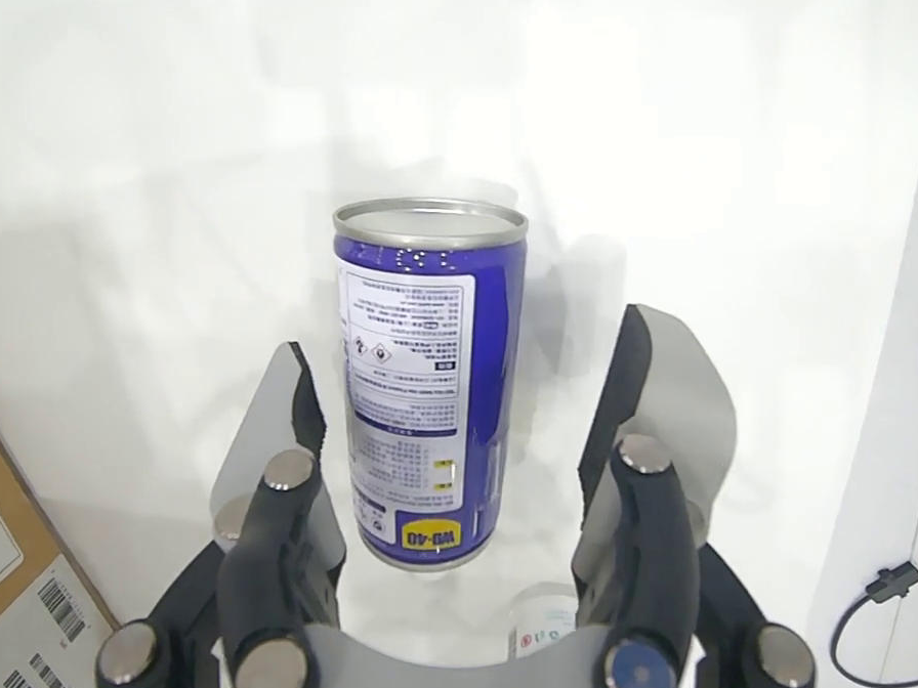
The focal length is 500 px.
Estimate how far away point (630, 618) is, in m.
0.060
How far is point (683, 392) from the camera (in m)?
0.089
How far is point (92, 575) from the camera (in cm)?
21.5
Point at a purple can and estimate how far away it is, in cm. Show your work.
Location: (432, 274)
Endpoints: (345, 384), (511, 384)
Apparent span = 511 - 345 = 166 px
Actual span ≈ 3.7 cm
Distance from the camera = focal length * actual span / apparent span = 500 * 3.7 / 166 = 11.1 cm
